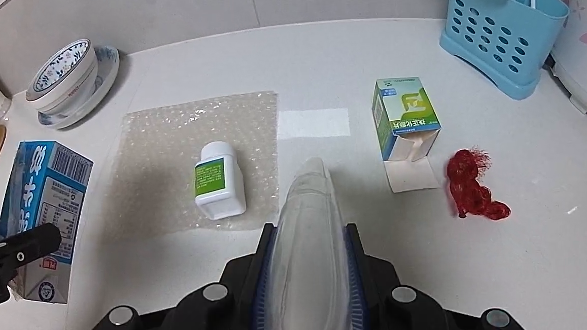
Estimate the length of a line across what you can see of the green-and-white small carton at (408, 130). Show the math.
True size ≈ 8.7 cm
Endpoints: (397, 78), (415, 160)
Apparent size = √((415 - 397)² + (160 - 78)²) = 84 px
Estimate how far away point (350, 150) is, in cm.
33.1
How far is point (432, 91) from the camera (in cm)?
36.8
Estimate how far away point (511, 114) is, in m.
0.34
